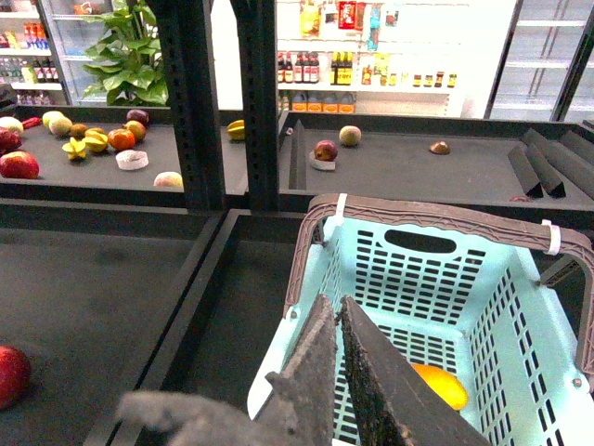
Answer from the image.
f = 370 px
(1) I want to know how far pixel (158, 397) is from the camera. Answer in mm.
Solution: 82
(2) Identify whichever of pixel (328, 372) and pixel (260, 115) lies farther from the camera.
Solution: pixel (260, 115)
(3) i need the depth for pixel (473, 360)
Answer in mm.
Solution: 543
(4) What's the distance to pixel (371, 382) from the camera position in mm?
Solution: 73
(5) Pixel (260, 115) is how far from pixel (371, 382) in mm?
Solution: 736
